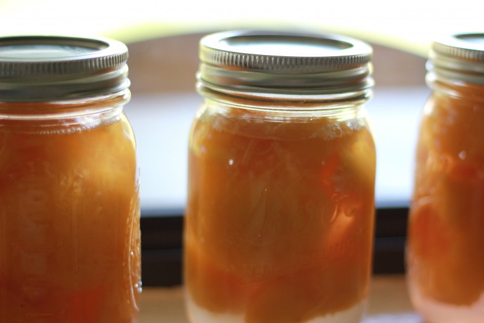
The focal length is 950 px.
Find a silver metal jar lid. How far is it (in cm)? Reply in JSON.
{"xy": [283, 63], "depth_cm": 39.6}
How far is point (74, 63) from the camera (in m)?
0.370
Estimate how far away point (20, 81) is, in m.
0.365
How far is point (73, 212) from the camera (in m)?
0.389
